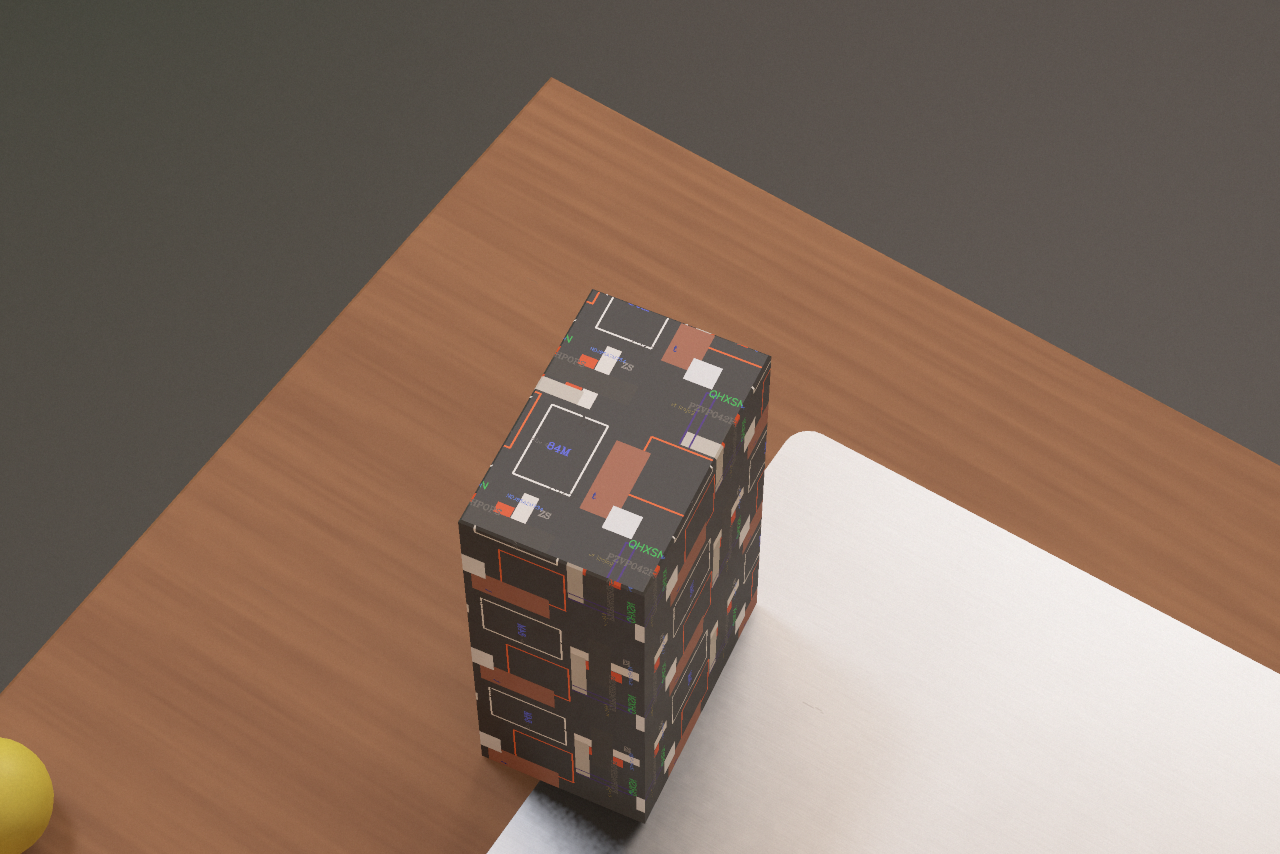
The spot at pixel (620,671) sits 98.0cm from the camera.
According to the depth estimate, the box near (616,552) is 94.0cm from the camera.
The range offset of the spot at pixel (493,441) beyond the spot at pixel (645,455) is 19.6cm.
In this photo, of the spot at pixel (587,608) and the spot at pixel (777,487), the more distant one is the spot at pixel (777,487).
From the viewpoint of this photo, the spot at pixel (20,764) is 104.0cm away.
